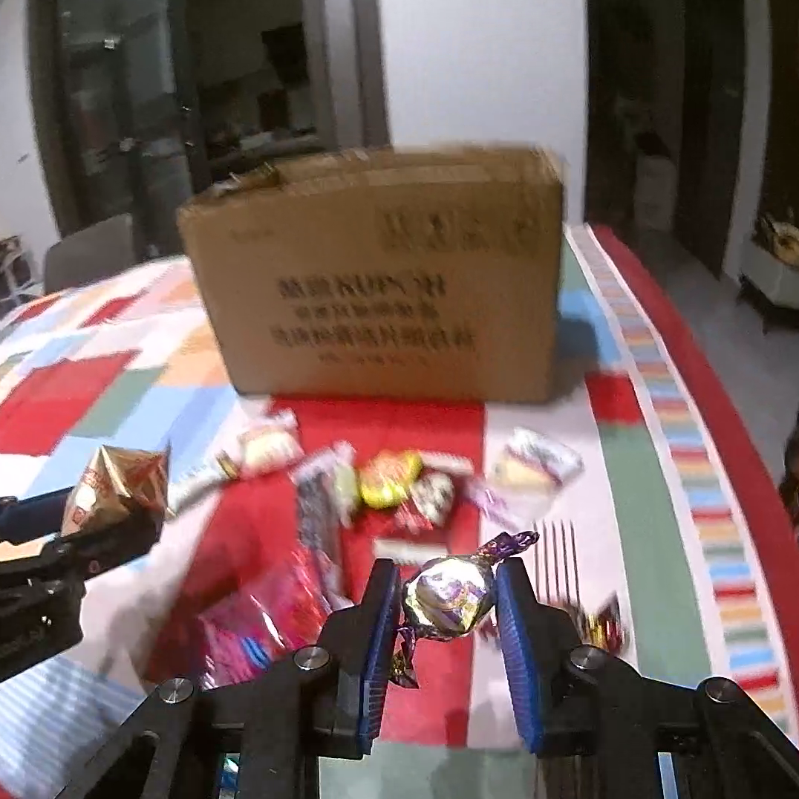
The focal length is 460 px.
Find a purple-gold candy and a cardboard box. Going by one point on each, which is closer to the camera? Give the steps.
Purple-gold candy: at (450, 594), depth: about 11.3 cm
Cardboard box: at (356, 272), depth: about 24.2 cm
Depths: 11.3 < 24.2
Answer: purple-gold candy
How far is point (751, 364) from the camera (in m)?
1.622
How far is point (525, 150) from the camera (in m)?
0.296
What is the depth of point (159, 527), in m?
0.159
